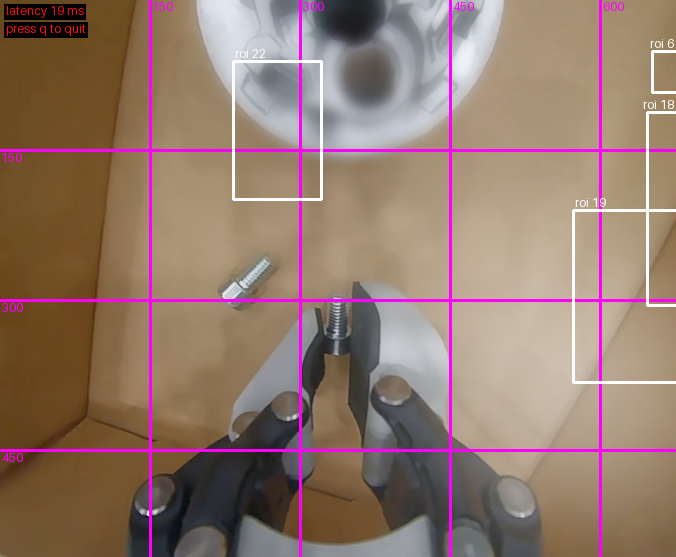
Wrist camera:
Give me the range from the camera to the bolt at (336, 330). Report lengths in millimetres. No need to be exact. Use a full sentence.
Measured from the camera, the bolt at (336, 330) is 121 mm away.

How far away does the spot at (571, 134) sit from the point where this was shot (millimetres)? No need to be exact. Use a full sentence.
The spot at (571, 134) has a depth from the camera of 128 mm.

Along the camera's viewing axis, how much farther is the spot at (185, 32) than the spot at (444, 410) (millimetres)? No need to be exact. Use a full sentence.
The range offset of the spot at (185, 32) beyond the spot at (444, 410) is 33 mm.

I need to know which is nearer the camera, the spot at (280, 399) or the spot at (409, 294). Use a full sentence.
Of the spot at (409, 294) and the spot at (280, 399), the one nearer the lens is the spot at (280, 399).

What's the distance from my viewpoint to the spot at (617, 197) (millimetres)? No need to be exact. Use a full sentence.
The scene depth at the spot at (617, 197) is 132 mm.

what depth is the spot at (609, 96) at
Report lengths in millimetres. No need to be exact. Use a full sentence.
From where the picture was taken, the spot at (609, 96) is about 123 mm away.

